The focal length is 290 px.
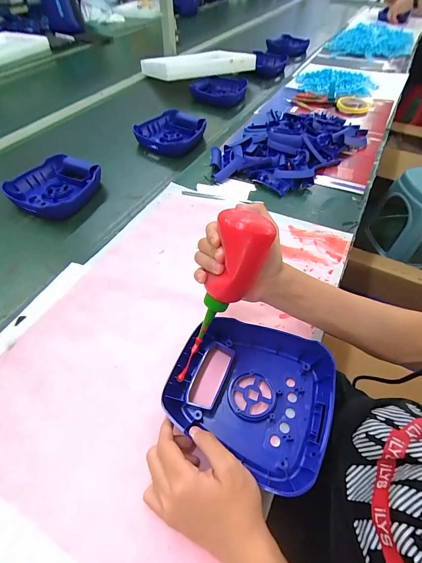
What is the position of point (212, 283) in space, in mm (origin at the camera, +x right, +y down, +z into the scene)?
(1, 2, 316)

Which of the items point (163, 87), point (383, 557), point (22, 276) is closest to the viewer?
point (383, 557)

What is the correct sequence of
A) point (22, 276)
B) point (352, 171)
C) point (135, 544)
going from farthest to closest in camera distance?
1. point (352, 171)
2. point (22, 276)
3. point (135, 544)

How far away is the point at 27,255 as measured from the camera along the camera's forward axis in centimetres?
53.2

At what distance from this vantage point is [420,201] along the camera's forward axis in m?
1.14

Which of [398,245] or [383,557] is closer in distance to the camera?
[383,557]

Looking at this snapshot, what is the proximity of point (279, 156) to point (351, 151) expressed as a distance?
8.03 inches

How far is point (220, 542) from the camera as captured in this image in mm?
238

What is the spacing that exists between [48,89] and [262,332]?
5.845ft

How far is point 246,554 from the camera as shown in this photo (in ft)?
0.76

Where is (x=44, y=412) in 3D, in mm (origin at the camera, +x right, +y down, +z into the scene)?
(-201, 157, 346)

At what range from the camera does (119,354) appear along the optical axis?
389 millimetres

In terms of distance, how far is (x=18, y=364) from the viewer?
38.6 cm

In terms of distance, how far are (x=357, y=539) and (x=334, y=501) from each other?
46mm

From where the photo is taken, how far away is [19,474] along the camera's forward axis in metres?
0.30

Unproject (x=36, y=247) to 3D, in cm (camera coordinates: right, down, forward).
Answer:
(-33.1, -6.5, 54.5)

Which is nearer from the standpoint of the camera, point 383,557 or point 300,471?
point 300,471

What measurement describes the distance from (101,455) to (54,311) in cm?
22.3

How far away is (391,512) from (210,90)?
1042 mm

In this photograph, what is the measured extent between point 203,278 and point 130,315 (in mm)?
164

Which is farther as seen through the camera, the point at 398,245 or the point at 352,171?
the point at 398,245

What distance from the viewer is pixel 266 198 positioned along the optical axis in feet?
1.95

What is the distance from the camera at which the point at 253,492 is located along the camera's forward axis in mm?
256
